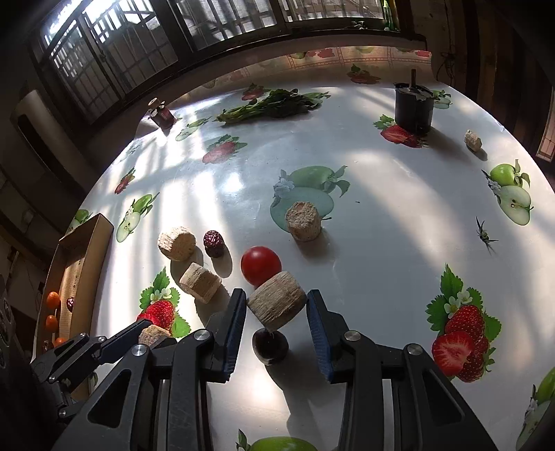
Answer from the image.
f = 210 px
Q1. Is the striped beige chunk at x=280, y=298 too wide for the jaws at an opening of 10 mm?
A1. yes

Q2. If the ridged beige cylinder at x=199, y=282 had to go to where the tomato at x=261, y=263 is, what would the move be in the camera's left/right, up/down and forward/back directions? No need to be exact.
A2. right by 47 mm; up by 15 mm; back by 1 mm

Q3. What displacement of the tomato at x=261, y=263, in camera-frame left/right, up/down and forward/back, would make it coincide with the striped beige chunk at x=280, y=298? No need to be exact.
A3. right by 13 mm; down by 13 mm; back by 42 mm

